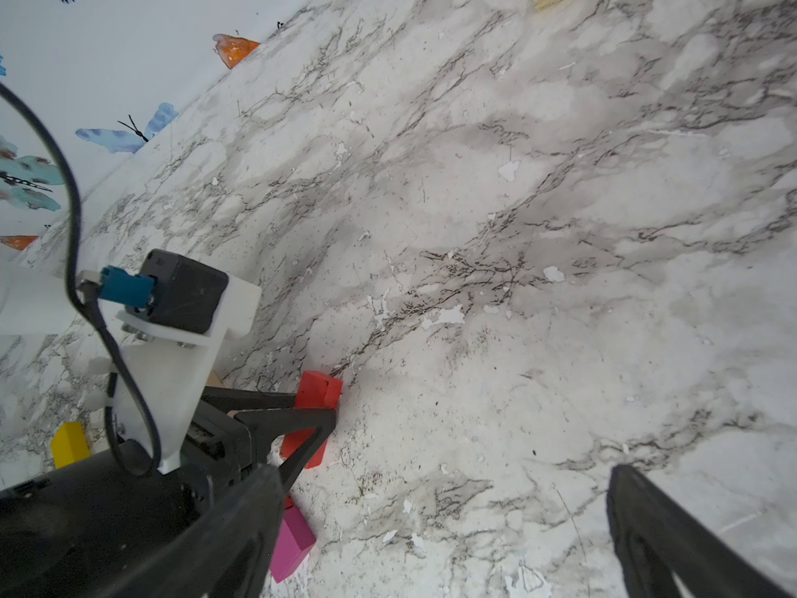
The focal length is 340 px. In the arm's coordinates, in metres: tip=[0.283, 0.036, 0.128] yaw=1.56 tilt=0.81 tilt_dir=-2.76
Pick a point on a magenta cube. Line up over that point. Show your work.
Magenta cube: pixel (295, 540)
Spot straight below the gripper: (513, 439)
Gap right in the picture ~ -0.150 m
Gap up in the picture ~ -0.067 m
Picture right, in the arm's axes = (cos(yaw), sin(yaw)) = (cos(1.56), sin(1.56)) = (0.011, 1.000)
Picture up, in the arm's axes = (-sin(yaw), cos(yaw)) = (-1.000, 0.011)
Move = gap right * picture right + gap up * picture up = -0.150 * (0.011, 1.000) + (-0.067) * (-1.000, 0.011) = (0.065, -0.151) m
New position = tip + move = (0.283, 0.036) + (0.065, -0.151) = (0.348, -0.115) m
Length of the move = sqrt(0.065**2 + (-0.151)**2) = 0.164 m
Lined up before the move (within 0.02 m)? 0.164 >= 0.02, so no
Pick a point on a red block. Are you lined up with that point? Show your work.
Red block: pixel (319, 391)
Spot straight below the gripper: (513, 439)
Gap right in the picture ~ -0.134 m
Gap up in the picture ~ 0.027 m
Picture right, in the arm's axes = (cos(yaw), sin(yaw)) = (cos(1.56), sin(1.56)) = (0.011, 1.000)
Picture up, in the arm's axes = (-sin(yaw), cos(yaw)) = (-1.000, 0.011)
Move = gap right * picture right + gap up * picture up = -0.134 * (0.011, 1.000) + 0.027 * (-1.000, 0.011) = (-0.028, -0.134) m
New position = tip + move = (0.283, 0.036) + (-0.028, -0.134) = (0.255, -0.098) m
Length of the move = sqrt((-0.028)**2 + (-0.134)**2) = 0.137 m
Lined up (within 0.02 m)? 0.137 >= 0.02, so no
